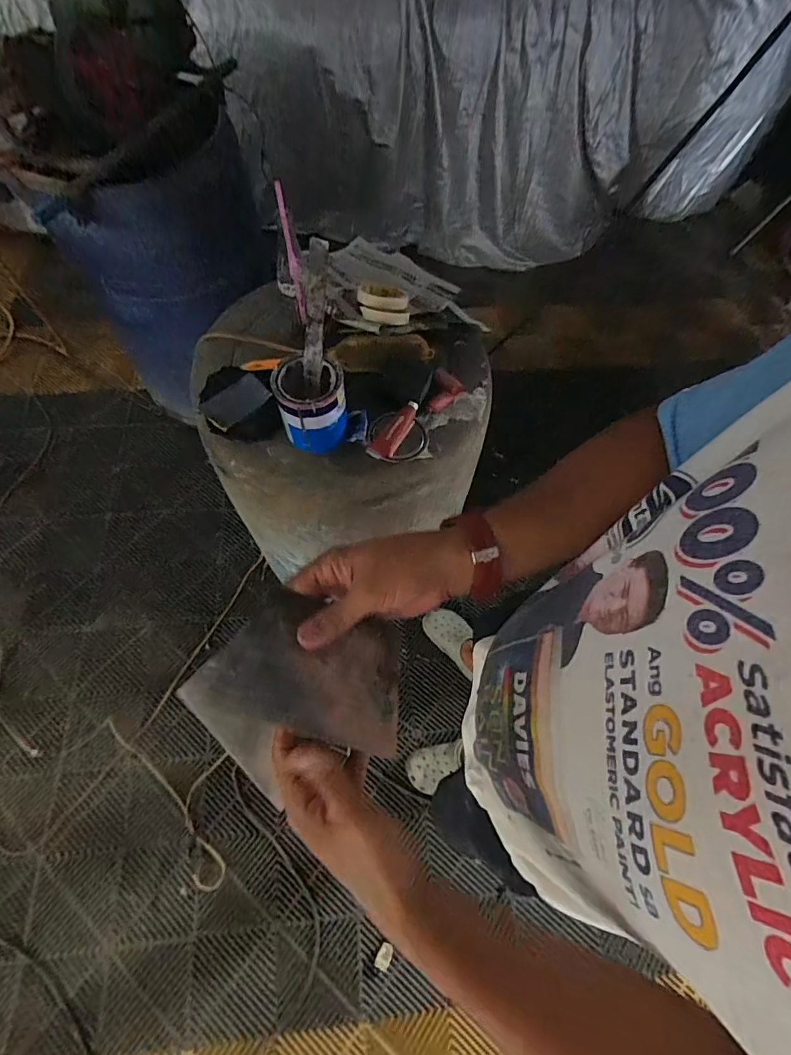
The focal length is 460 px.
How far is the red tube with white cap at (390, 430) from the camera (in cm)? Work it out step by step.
Edges: (412, 401), (374, 457)
Physical size ≈ 11.5 cm
Apparent size = √((412 - 374)² + (457 - 401)²) = 68 px
Depth = focal length × physical size / apparent size = 460 × 11.5 / 68 = 77.8 cm
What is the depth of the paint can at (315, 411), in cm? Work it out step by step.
Edges: (323, 359), (323, 454)
Physical size ≈ 14.9 cm
Apparent size = 454 - 359 = 95 px
Depth = focal length × physical size / apparent size = 460 × 14.9 / 95 = 72.1 cm
